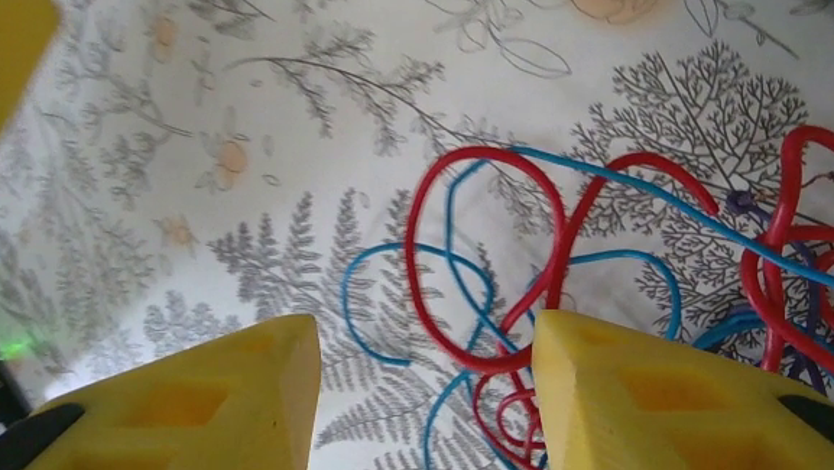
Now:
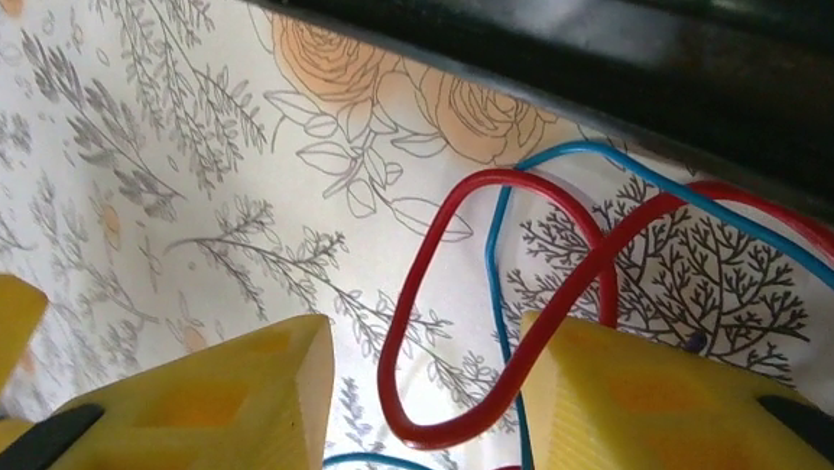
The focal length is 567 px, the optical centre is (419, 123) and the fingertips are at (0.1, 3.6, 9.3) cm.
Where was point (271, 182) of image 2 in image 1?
[380, 14]
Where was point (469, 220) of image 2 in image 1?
[569, 61]
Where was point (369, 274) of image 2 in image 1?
[458, 99]
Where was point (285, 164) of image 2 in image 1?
out of view
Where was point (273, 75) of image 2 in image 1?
out of view
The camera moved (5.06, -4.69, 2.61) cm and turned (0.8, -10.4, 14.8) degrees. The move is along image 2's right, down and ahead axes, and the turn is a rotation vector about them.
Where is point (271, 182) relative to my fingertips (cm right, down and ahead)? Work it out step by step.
Match in image 1: (380, 14)
Lens distortion: small
With the camera's turn undone = (380, 14) rotated by (-0.8, 10.4, -14.8) degrees = (456, 22)
Shift in x = 456 - 271 = 185 px
Pixels from centre = 456 - 419 = 37 px
Depth = (focal length * move right - pixels from centre * move ahead) / shift = (567 * 5.06 - 37 * 2.61) / 185 = (2869.02 - 96.57) / 185 = 2772.45 / 185 = 15.0 cm
Right of the camera = (x - centre x) * depth / focal length = (271 - 419) * 15.0 / 567 = -3.9 cm
Down from the camera = (y - centre y) * depth / focal length = (182 - 123) * 15.0 / 567 = 1.6 cm
Offset = (right, down, depth) - fingertips = (-3.9, 1.6, 15.0) - (0.1, 3.6, 9.3) = (-4.0, -2.0, 5.7) cm
Between the fingers? no
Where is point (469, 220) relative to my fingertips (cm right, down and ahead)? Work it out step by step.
Match in image 1: (569, 61)
Lens distortion: small
With the camera's turn undone = (569, 61) rotated by (-0.8, 10.4, -14.8) degrees = (663, 13)
Shift in y = 13 - 220 = -207 px
Pixels from centre = 13 - 123 = -110 px
Depth = (focal length * move down - pixels from centre * move ahead) / shift = (567 * (-4.69) - (-110) * 2.61) / (-207) = (-2659.23 - (-287.1)) / (-207) = -2372.13 / (-207) = 11.5 cm
Right of the camera = (x - centre x) * depth / focal length = (469 - 419) * 11.5 / 567 = 1.0 cm
Down from the camera = (y - centre y) * depth / focal length = (220 - 123) * 11.5 / 567 = 2.0 cm
Offset = (right, down, depth) - fingertips = (1.0, 2.0, 11.5) - (0.1, 3.6, 9.3) = (0.9, -1.6, 2.2) cm
Between the fingers? no
